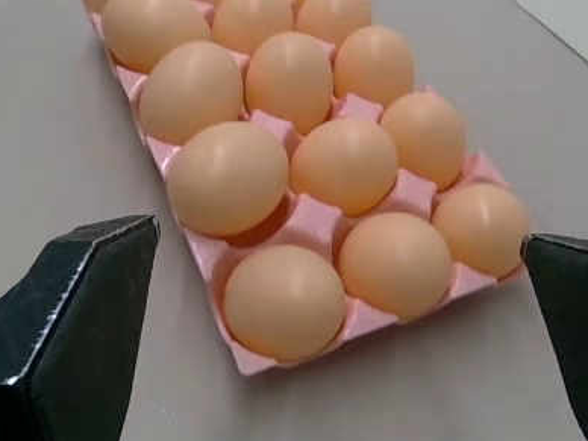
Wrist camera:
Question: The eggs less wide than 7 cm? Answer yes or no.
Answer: yes

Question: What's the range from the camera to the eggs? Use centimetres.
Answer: In this image, the depth of the eggs is roughly 25.7 cm.

